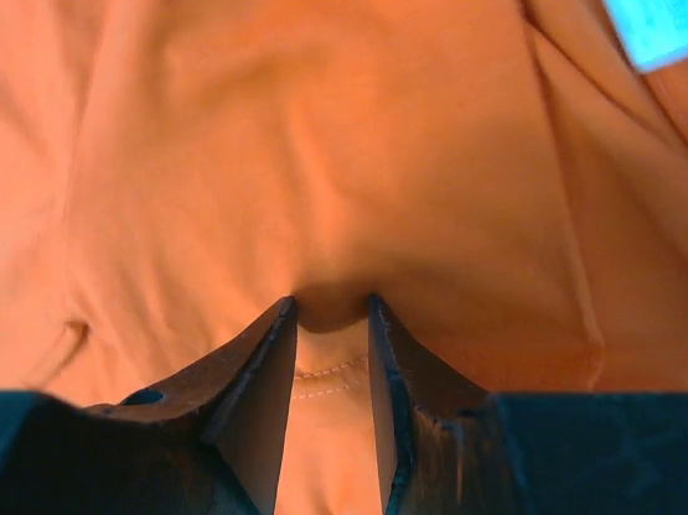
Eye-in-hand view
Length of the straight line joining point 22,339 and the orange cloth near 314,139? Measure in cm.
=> I'd say 17.9 cm.
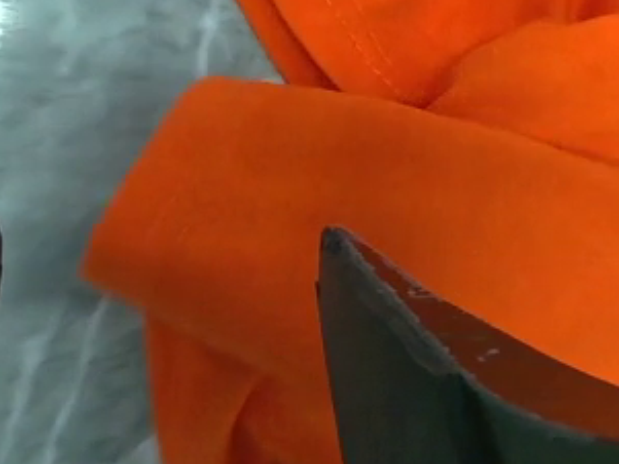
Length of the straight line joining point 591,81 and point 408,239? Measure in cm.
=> I'd say 6.3 cm.
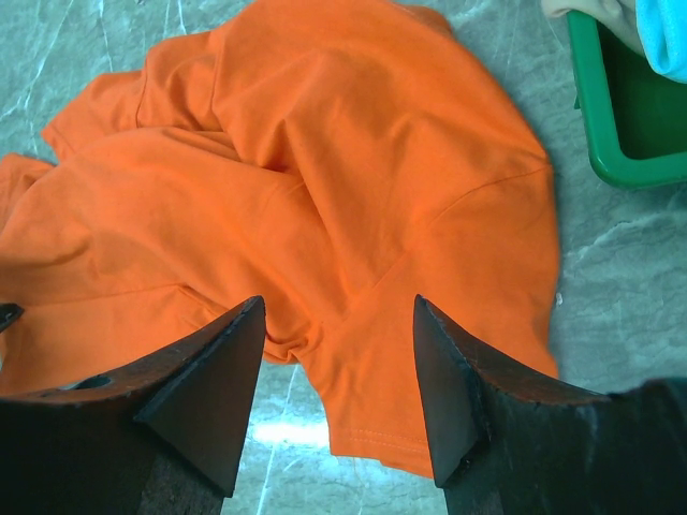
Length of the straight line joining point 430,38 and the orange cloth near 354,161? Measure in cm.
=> I'd say 9.5 cm.
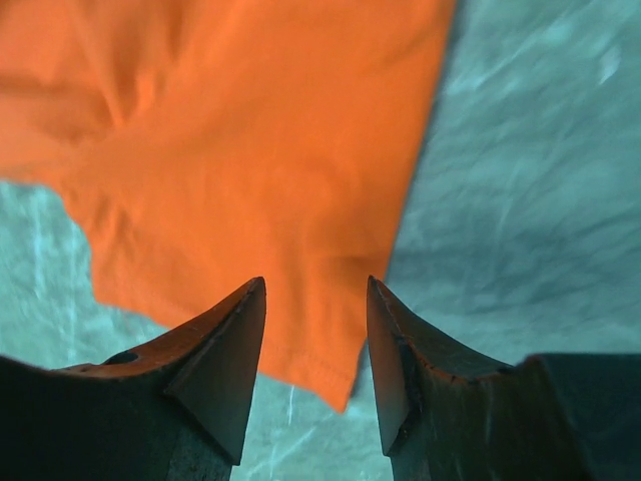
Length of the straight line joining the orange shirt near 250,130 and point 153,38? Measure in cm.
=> I'd say 6.0 cm.
